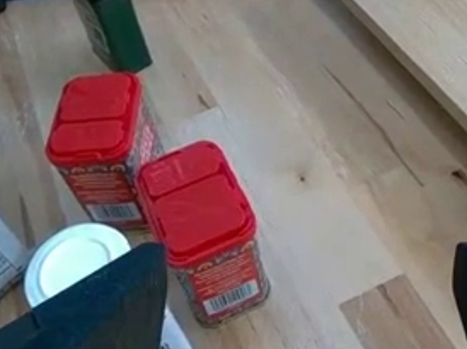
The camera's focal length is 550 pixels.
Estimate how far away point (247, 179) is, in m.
0.373
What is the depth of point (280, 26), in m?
0.467
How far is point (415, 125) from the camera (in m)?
0.387
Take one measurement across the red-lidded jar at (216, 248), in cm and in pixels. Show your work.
Real span ≈ 9.5 cm
Opposite edges: (171, 154), (245, 309)
Apparent span = √((245 − 171)² + (309 − 154)²) = 172 px
